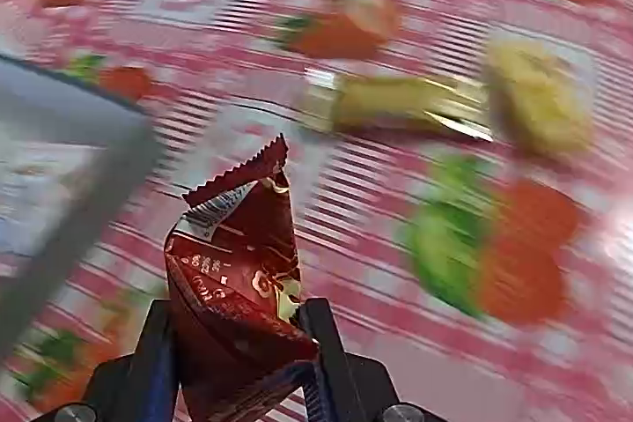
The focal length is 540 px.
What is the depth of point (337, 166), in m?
0.262
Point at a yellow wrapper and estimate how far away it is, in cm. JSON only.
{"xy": [442, 103], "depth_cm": 25.8}
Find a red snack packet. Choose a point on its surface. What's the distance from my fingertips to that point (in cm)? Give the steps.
Where the fingertips would meet: at (244, 324), depth ≈ 12.9 cm
Red snack packet: at (231, 255), depth ≈ 11.0 cm
Forward = object depth - fingertip depth = 11.0 - 12.9 = -1.9 cm
Right of the fingertips ≈ -0.3 cm
Down from the fingertips ≈ -2.0 cm
Straight-line distance = sqrt(forward^2 + right^2 + down^2) = sqrt((-1.9)^2 + (-0.3)^2 + (-2.0)^2) = 2.8 cm
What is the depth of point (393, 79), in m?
0.270
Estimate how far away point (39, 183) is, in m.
0.258
